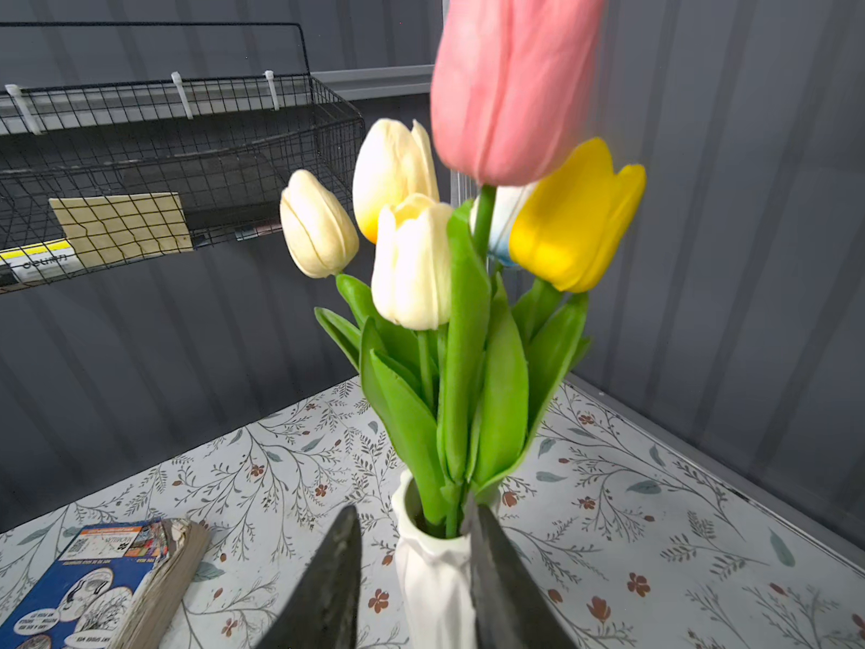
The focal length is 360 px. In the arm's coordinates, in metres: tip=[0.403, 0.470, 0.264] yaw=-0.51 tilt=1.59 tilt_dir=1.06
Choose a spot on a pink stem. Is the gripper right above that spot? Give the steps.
Pink stem: pixel (483, 219)
Where the gripper would land: below the image
Gap right in the image ≈ 0.022 m
Gap up in the image ≈ 0.039 m
Image right, in the arm's axes = (cos(yaw), sin(yaw)) = (cos(-0.51), sin(-0.51)) = (0.873, -0.488)
Image up, in the arm's axes = (-sin(yaw), cos(yaw)) = (0.488, 0.873)
Move = gap right × image right + gap up × image up = 0.022 × (0.873, -0.488) + 0.039 × (0.488, 0.873) = (0.038, 0.023) m
New position = tip + move = (0.403, 0.470) + (0.038, 0.023) = (0.441, 0.493) m
Length of the move = √(0.038² + 0.023²) = 0.044 m
Lined up (within 0.02 m)? 0.044 ≥ 0.02, so no
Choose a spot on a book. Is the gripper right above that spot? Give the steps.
Book: pixel (100, 577)
Where the gripper would land: below the image
Gap right in the image ≈ -0.291 m
Gap up in the image ≈ 0.126 m
Image right, in the arm's axes = (cos(yaw), sin(yaw)) = (cos(-0.51), sin(-0.51)) = (0.873, -0.488)
Image up, in the arm's axes = (-sin(yaw), cos(yaw)) = (0.488, 0.873)
Move = gap right × image right + gap up × image up = -0.291 × (0.873, -0.488) + 0.126 × (0.488, 0.873) = (-0.193, 0.252) m
New position = tip + move = (0.403, 0.470) + (-0.193, 0.252) = (0.210, 0.722) m
Length of the move = √((-0.193)² + 0.252²) = 0.317 m
Lined up (within 0.02 m)? 0.317 ≥ 0.02, so no
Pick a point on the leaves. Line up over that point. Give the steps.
Leaves: pixel (500, 404)
Where the gripper would land: below the image
Gap right in the image ≈ 0.029 m
Gap up in the image ≈ 0.043 m
Image right, in the arm's axes = (cos(yaw), sin(yaw)) = (cos(-0.51), sin(-0.51)) = (0.873, -0.488)
Image up, in the arm's axes = (-sin(yaw), cos(yaw)) = (0.488, 0.873)
Move = gap right × image right + gap up × image up = 0.029 × (0.873, -0.488) + 0.043 × (0.488, 0.873) = (0.046, 0.023) m
New position = tip + move = (0.403, 0.470) + (0.046, 0.023) = (0.449, 0.493) m
Length of the move = √(0.046² + 0.023²) = 0.051 m
Already lined up (within 0.02 m)? 0.051 ≥ 0.02, so no
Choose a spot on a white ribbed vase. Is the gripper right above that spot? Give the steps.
White ribbed vase: pixel (433, 568)
Where the gripper would land: below the image
Gap right in the image ≈ 0.000 m
Gap up in the image ≈ 0.039 m
Image right, in the arm's axes = (cos(yaw), sin(yaw)) = (cos(-0.51), sin(-0.51)) = (0.873, -0.488)
Image up, in the arm's axes = (-sin(yaw), cos(yaw)) = (0.488, 0.873)
Move = gap right × image right + gap up × image up = 0.000 × (0.873, -0.488) + 0.039 × (0.488, 0.873) = (0.019, 0.034) m
New position = tip + move = (0.403, 0.470) + (0.019, 0.034) = (0.422, 0.504) m
Length of the move = √(0.019² + 0.034²) = 0.039 m
Lined up (within 0.02 m)? 0.039 ≥ 0.02, so no
